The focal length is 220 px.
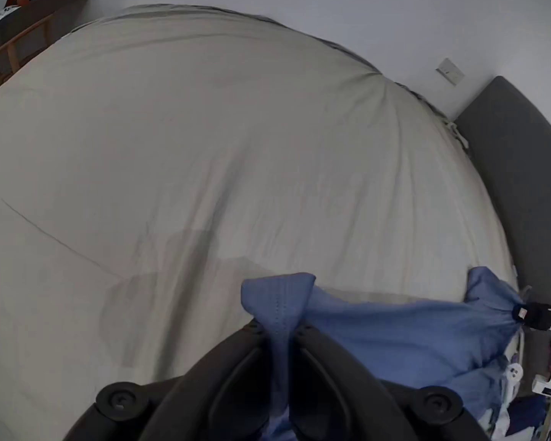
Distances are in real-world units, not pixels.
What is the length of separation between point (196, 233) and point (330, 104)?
0.41 metres

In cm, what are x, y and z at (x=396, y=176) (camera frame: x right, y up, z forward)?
(24.6, 9.1, 39.4)

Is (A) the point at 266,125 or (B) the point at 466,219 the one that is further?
(B) the point at 466,219

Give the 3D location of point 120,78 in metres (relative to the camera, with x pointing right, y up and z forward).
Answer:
(-0.299, 0.271, 0.290)

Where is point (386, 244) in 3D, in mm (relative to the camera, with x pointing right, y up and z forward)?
(168, -35, 300)

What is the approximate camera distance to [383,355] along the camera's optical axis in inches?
9.05

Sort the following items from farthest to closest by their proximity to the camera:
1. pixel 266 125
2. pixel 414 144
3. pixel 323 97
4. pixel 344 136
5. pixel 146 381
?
1. pixel 414 144
2. pixel 323 97
3. pixel 344 136
4. pixel 266 125
5. pixel 146 381

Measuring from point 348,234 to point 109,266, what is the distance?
0.29 metres

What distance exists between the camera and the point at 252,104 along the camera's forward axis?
349mm

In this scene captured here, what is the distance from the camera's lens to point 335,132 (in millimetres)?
389

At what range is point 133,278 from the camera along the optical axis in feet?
0.58

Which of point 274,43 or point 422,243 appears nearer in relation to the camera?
point 422,243

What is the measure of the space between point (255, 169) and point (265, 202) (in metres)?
0.05

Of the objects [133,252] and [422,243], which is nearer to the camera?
[133,252]

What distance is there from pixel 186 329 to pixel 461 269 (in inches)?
20.30

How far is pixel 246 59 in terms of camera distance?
43.8 centimetres

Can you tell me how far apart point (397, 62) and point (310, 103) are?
87.6cm

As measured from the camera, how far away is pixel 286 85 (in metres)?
0.42

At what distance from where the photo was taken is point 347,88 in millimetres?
537

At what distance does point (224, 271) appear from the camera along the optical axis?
212mm

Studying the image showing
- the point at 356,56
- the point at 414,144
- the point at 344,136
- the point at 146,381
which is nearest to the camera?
the point at 146,381

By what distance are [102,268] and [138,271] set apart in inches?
1.60

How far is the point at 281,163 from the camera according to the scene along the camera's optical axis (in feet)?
0.99
